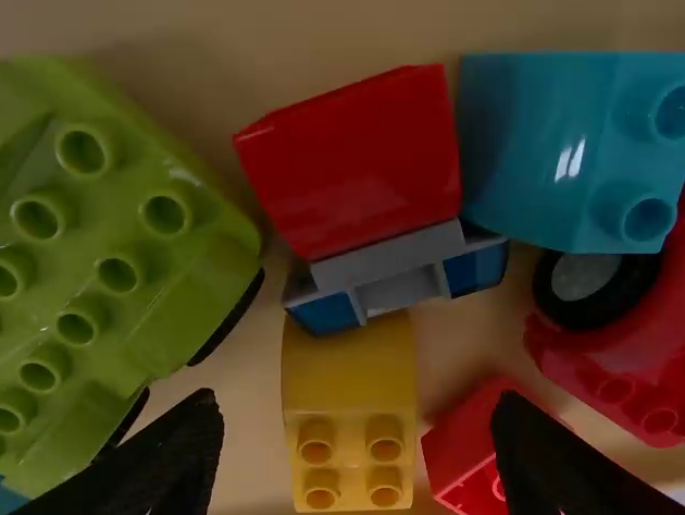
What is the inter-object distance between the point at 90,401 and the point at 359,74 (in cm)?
8.9

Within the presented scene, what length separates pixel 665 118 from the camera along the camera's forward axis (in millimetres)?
63

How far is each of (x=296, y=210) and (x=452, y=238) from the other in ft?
0.10

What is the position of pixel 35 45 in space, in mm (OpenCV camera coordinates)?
(-62, -43, 87)

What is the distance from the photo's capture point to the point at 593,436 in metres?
0.13

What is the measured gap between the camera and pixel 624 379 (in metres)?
0.09

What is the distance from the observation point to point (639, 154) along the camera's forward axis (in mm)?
64

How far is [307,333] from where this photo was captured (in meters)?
0.10

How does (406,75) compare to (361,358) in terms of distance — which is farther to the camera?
(361,358)

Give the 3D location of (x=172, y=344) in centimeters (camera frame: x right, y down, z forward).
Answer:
(-3.3, 1.7, 8.3)

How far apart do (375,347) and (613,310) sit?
5.0cm

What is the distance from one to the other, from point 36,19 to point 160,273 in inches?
2.21

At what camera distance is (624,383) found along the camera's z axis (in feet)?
0.29

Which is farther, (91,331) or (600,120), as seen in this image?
(91,331)

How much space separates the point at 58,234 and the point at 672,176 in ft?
0.34

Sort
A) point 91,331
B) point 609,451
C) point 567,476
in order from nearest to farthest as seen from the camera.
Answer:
point 567,476 < point 91,331 < point 609,451

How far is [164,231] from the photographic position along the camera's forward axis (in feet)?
0.25

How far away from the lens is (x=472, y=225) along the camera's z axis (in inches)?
3.38

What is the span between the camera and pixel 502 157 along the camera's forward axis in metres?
0.07

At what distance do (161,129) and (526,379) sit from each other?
0.363 feet

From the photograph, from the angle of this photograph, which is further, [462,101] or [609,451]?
[609,451]

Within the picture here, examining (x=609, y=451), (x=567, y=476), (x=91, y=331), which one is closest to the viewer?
(x=567, y=476)

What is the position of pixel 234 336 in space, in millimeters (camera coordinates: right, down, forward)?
(-29, 21, 113)
